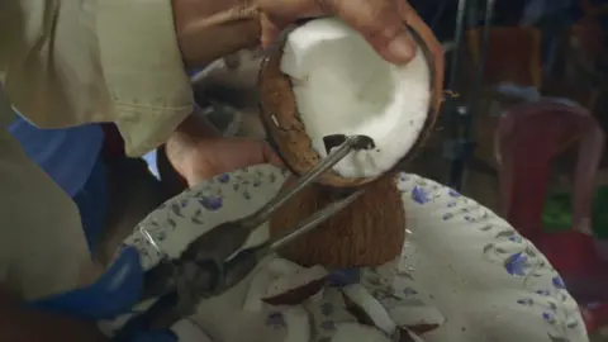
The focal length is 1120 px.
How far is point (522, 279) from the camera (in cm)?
79.0
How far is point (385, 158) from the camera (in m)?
0.676
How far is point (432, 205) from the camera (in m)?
0.886
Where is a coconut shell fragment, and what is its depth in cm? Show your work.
Pixel: (295, 128)
Opposite edges: (262, 120), (437, 112)
Span in pixels = √((437 - 262)² + (120 - 112)²) = 175 px
Physical span ≈ 11.0 cm
Depth = focal length · physical span / span in pixels = 1120 · 11.0 / 175 = 70.4 cm
